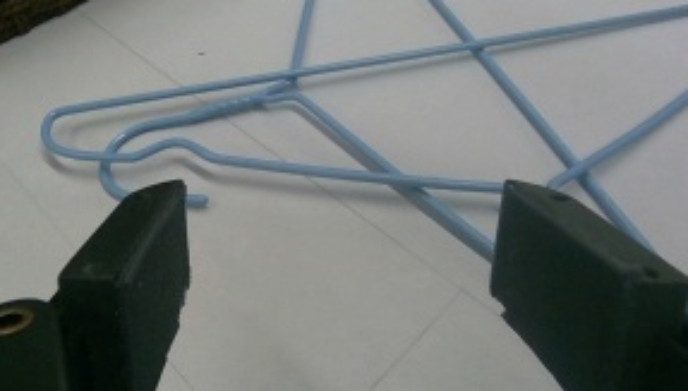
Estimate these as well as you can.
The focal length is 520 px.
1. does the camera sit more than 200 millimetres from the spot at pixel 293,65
Yep
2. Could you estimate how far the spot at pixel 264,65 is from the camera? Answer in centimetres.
27.7 centimetres
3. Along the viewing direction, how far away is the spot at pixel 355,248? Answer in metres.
0.207 metres
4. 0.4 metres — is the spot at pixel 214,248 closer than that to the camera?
Yep
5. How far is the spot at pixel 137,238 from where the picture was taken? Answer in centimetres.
7.4 centimetres
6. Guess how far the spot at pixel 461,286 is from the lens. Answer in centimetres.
19.7 centimetres
